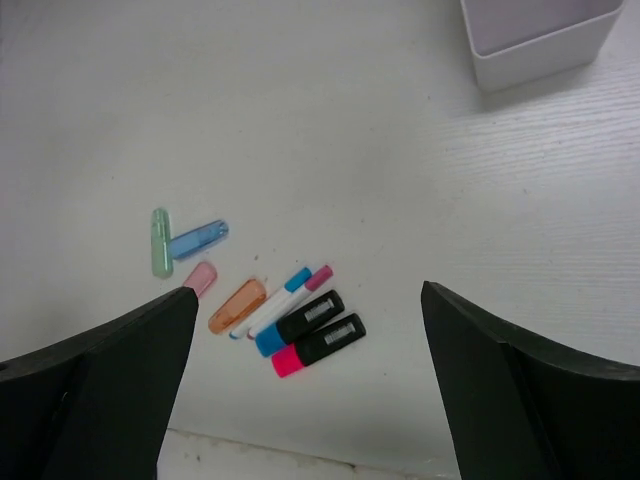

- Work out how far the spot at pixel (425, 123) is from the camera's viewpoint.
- The distance between the lens and the spot at pixel (425, 123) is 365 mm.
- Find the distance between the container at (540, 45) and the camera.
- The estimated depth of the container at (540, 45) from the camera is 272 mm.
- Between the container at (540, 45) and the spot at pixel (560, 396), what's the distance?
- The distance separating the container at (540, 45) and the spot at pixel (560, 396) is roughly 288 mm.
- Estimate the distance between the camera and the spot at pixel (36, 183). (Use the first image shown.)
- The range from the camera to the spot at pixel (36, 183) is 607 mm.
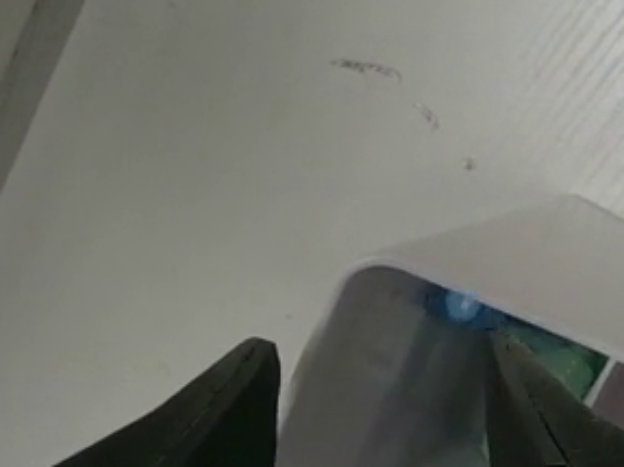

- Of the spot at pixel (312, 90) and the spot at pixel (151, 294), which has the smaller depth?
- From the camera's viewpoint, the closer of the spot at pixel (312, 90) and the spot at pixel (151, 294) is the spot at pixel (312, 90).
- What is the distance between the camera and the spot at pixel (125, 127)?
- The photo places the spot at pixel (125, 127) at a depth of 357 mm.
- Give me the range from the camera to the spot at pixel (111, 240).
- The camera sees the spot at pixel (111, 240) at a depth of 369 mm.
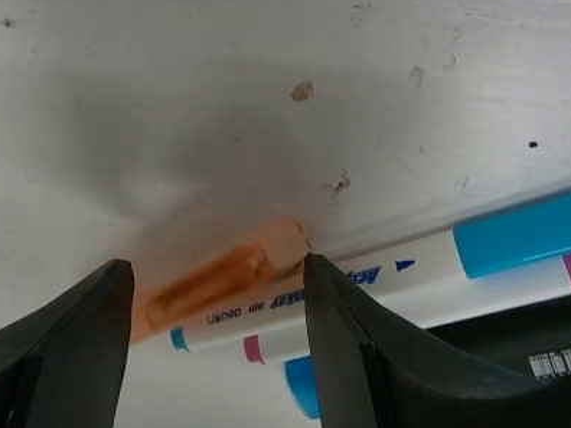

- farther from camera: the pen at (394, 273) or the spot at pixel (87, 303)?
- In this photo, of the pen at (394, 273) and the spot at pixel (87, 303), the more distant one is the pen at (394, 273).
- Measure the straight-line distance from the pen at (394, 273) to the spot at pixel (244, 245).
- In the real scene, the pen at (394, 273) and the spot at pixel (244, 245) are separated by 40 mm, point to point.
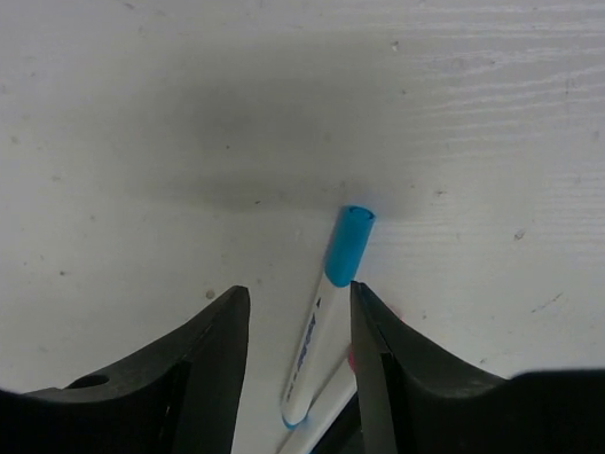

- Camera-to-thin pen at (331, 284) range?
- From where the picture was taken, the thin pen at (331, 284) is about 188 mm away.
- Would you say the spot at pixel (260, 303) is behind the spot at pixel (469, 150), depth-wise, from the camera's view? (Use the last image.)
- Yes.
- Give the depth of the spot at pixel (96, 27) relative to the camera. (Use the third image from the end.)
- The z-distance from the camera to the spot at pixel (96, 27) is 358 mm.
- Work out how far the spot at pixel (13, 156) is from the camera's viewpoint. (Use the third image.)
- Measured from the camera, the spot at pixel (13, 156) is 151 mm away.
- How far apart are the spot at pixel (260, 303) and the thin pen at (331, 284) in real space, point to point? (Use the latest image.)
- The segment joining the spot at pixel (260, 303) and the thin pen at (331, 284) has a length of 34 mm.
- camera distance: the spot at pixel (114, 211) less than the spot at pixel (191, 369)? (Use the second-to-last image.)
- Yes.
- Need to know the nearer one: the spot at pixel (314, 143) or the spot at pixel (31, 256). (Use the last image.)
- Of the spot at pixel (314, 143) and the spot at pixel (31, 256), the camera is closer to the spot at pixel (314, 143).
